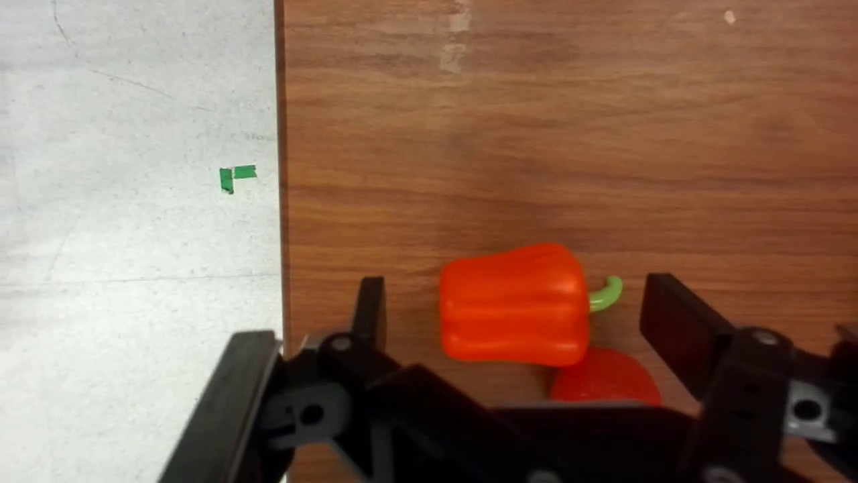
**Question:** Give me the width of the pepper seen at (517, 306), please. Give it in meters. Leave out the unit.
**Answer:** 0.045

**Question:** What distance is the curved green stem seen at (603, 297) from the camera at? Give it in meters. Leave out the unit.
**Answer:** 0.195

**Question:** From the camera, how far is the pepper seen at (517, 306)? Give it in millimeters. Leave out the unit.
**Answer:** 182

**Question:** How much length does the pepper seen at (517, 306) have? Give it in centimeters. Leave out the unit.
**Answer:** 6.6

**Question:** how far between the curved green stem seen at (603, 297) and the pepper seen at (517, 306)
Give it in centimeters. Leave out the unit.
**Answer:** 3.9

